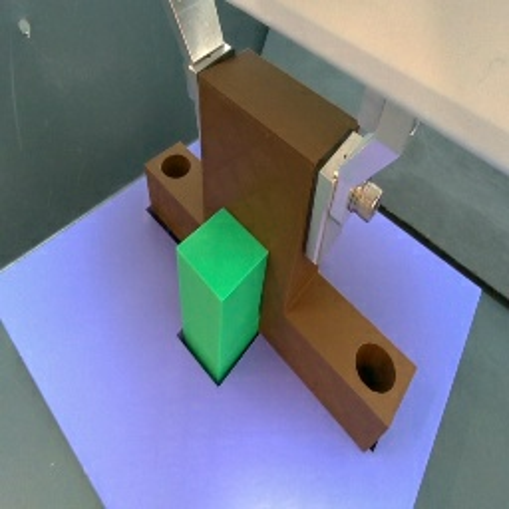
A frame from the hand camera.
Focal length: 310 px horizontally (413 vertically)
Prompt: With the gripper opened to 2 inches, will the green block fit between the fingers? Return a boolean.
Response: true

